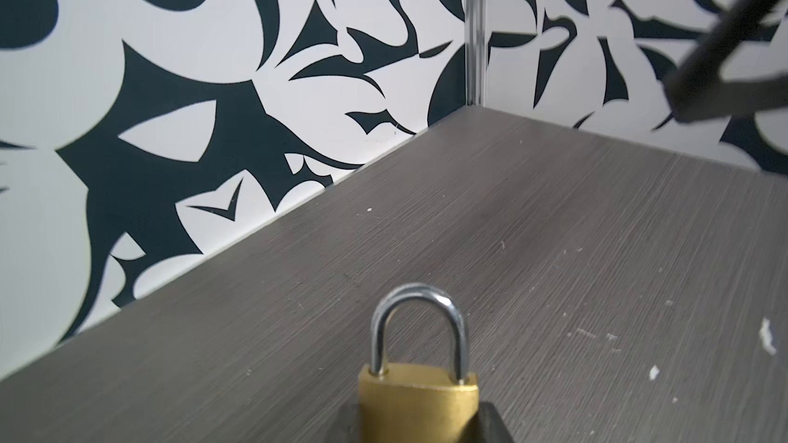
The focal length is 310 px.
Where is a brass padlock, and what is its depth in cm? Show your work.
Position in the image: (417, 401)
Endpoints: (358, 378), (476, 378)
Size in pixels = 476 - 358 = 118 px
Physical size ~ 3.4 cm
Distance = focal length * physical size / size in pixels = 310 * 3.4 / 118 = 8.9 cm
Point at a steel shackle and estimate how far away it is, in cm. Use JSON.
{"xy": [389, 305], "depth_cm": 9.1}
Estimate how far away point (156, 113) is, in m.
0.397
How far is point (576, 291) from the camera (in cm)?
33.9
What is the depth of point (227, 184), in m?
0.482
